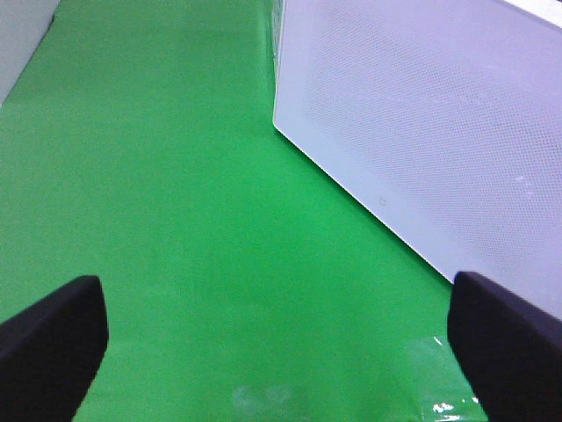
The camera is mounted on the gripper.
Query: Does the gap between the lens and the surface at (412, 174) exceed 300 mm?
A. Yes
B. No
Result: A. Yes
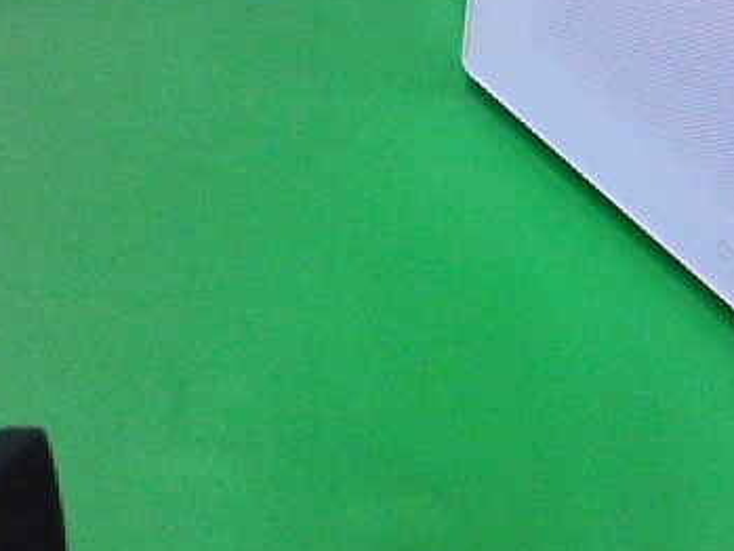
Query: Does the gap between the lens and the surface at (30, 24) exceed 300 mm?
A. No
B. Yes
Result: B. Yes
